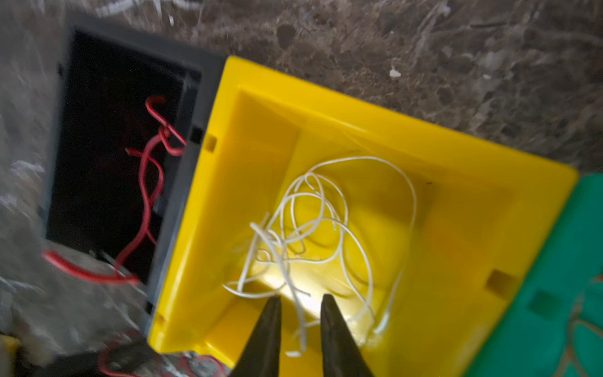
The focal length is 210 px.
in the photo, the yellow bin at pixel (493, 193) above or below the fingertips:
above
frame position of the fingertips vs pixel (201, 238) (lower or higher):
lower
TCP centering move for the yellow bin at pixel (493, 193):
right by 60 mm; up by 57 mm
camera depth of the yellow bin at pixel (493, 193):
67 mm
